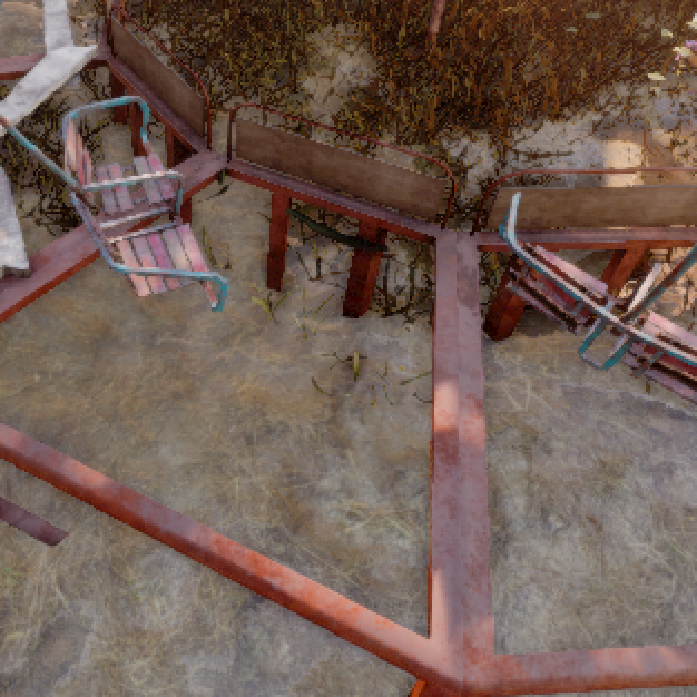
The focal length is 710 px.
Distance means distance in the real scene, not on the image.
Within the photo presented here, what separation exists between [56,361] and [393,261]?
279cm

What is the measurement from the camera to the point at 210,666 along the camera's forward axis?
3.84 meters

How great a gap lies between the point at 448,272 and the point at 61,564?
9.39ft

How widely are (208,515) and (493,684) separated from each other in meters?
1.87

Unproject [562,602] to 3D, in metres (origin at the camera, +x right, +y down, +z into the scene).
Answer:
(1.11, 1.34, 4.33)

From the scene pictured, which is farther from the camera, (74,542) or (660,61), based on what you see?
(660,61)

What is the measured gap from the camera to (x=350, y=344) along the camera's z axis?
5401 mm

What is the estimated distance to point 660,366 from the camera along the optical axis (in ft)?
10.8

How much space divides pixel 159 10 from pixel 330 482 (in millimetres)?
5633

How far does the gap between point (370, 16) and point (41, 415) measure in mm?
5603

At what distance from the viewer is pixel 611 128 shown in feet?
23.3

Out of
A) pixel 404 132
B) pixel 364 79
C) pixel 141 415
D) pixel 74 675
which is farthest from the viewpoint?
pixel 364 79

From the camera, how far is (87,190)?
325cm

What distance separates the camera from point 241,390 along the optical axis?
5.00 m

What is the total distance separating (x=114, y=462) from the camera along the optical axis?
454 cm

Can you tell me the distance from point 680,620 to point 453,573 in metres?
1.64

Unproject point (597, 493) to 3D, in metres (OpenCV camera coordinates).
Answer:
(1.43, 0.82, 4.67)

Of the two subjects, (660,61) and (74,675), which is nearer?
(74,675)

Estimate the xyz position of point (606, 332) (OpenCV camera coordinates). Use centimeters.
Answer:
(183, -16, 557)

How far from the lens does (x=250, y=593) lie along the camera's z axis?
13.4ft

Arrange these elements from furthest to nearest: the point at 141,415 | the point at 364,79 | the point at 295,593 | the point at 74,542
the point at 364,79 > the point at 141,415 > the point at 74,542 > the point at 295,593

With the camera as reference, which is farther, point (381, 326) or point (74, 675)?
point (381, 326)

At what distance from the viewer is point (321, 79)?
7223mm
